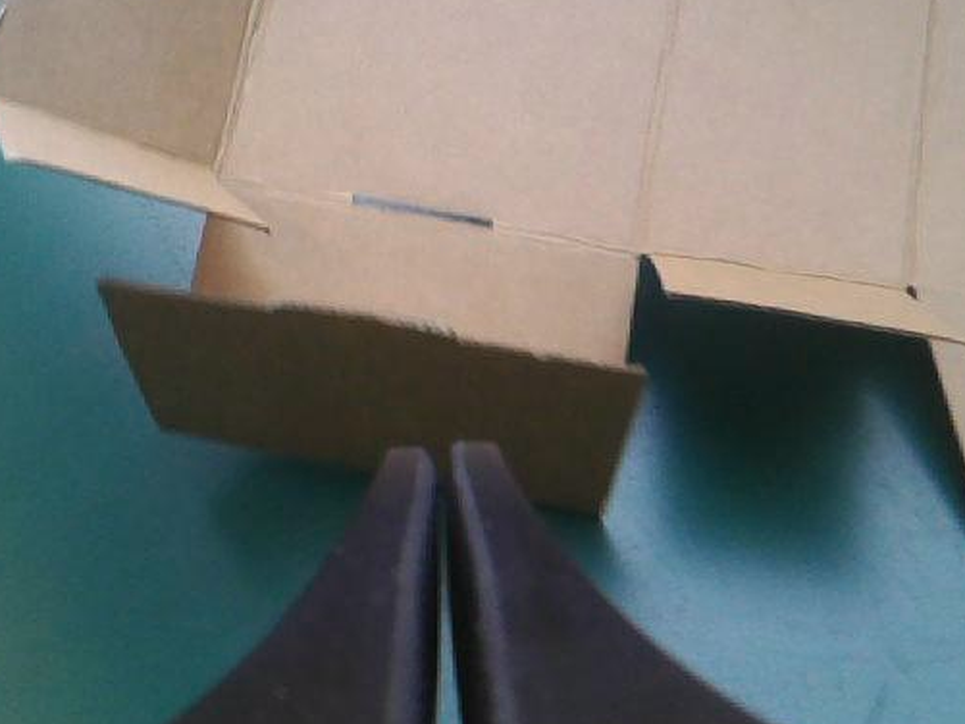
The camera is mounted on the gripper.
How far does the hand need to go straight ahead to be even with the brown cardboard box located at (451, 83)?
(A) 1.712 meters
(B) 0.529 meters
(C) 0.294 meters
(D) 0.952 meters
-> C
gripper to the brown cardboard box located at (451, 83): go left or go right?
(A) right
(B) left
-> A
